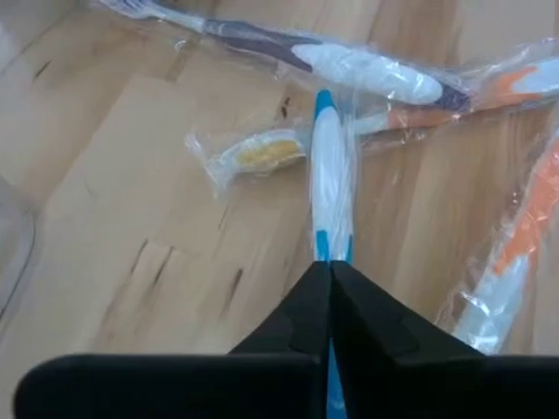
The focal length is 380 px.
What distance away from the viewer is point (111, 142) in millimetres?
157

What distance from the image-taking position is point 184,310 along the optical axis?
0.406ft

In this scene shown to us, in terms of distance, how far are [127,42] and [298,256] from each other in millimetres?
136

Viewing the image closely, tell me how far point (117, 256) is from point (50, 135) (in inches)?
2.64

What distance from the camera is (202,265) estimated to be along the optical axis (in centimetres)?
13.0

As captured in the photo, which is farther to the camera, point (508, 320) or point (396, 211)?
point (396, 211)

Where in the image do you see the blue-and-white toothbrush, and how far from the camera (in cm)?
(331, 175), 13.3 cm

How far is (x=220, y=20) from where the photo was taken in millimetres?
186

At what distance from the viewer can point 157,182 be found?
0.15 meters

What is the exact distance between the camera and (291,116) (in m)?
0.15

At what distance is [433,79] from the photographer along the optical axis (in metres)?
0.14

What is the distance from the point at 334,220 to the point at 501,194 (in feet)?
0.20

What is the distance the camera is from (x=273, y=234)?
133 millimetres

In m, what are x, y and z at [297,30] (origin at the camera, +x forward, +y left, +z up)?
(0.177, -0.009, 0.084)

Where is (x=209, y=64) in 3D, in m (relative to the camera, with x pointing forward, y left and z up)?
(0.172, 0.032, 0.065)

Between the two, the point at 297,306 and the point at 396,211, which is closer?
the point at 297,306

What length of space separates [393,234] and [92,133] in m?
0.13

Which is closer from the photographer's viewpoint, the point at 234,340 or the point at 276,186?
the point at 234,340
